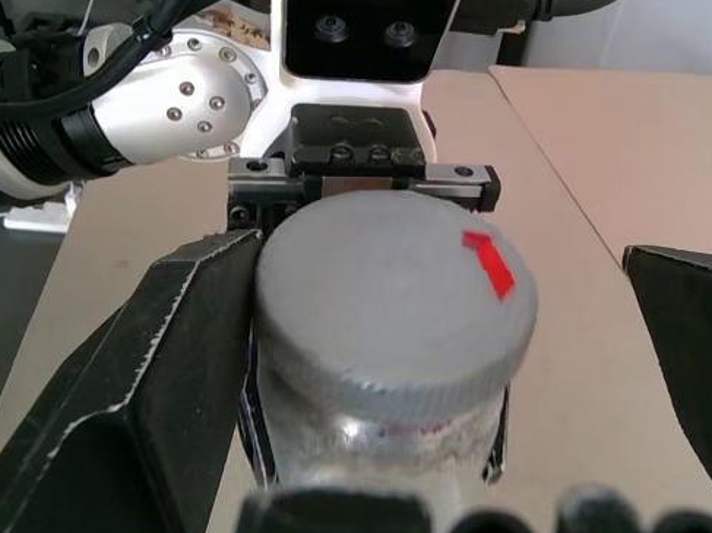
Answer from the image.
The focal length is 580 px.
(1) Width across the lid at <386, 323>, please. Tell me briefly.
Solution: Around 4.3 centimetres across.
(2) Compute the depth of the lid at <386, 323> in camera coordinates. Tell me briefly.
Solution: 8.5 centimetres, roughly.
